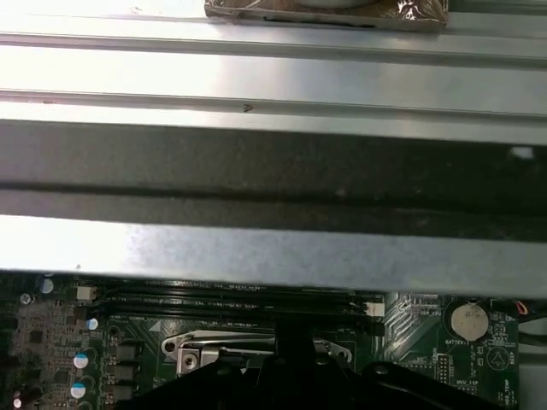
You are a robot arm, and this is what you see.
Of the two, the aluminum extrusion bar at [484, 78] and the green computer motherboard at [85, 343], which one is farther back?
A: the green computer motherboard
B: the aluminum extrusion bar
B
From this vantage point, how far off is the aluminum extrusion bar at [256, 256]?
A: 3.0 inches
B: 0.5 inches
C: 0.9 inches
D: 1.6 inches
D
